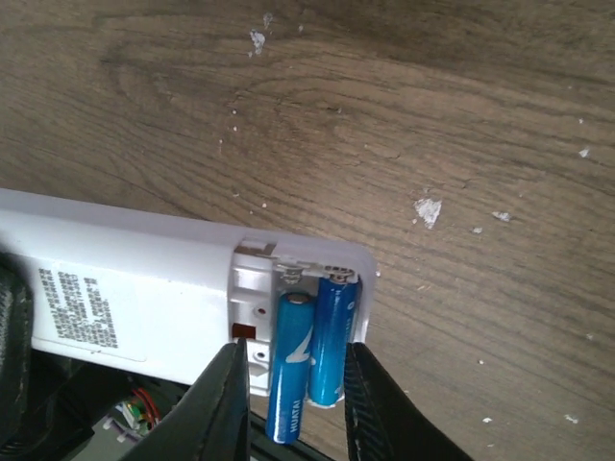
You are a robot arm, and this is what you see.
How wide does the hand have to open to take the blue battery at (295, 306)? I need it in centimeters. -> Around 1.0 cm, I'd say.
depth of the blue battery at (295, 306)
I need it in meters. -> Maybe 0.098 m.
